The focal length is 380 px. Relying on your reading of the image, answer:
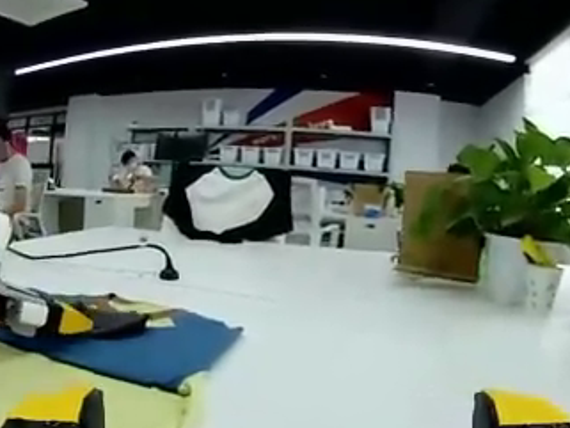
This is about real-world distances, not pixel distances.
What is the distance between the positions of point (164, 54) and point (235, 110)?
1372 millimetres

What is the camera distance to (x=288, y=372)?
347mm

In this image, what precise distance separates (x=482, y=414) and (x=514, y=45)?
4.430 meters

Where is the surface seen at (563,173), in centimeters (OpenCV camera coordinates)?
(49.4, -7.7, 52.9)

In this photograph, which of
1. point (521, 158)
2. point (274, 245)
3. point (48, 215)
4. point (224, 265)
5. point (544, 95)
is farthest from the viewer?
point (48, 215)

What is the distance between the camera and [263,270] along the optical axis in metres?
0.806

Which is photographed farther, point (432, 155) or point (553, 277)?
point (432, 155)

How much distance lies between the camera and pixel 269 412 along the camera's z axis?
0.894ft

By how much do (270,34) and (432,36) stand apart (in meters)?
1.752

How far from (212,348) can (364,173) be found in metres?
4.869

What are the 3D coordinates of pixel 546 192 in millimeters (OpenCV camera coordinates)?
(466, -42, 552)

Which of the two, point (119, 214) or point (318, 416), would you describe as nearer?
point (318, 416)

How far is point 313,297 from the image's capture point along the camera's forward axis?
61.8 centimetres

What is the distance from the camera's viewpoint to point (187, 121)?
17.684ft

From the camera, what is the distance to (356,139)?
5113 mm

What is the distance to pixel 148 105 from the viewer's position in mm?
5421

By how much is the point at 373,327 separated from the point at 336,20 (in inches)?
146.12

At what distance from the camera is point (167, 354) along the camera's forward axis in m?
0.346

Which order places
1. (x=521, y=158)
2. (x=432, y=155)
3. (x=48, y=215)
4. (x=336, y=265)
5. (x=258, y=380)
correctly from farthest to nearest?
(x=432, y=155)
(x=48, y=215)
(x=336, y=265)
(x=521, y=158)
(x=258, y=380)

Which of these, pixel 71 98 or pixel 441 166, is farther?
pixel 71 98

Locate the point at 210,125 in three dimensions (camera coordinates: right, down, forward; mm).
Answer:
(-1100, -1315, 5364)

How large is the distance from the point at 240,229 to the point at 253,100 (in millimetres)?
4486

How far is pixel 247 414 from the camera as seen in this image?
26.7 cm
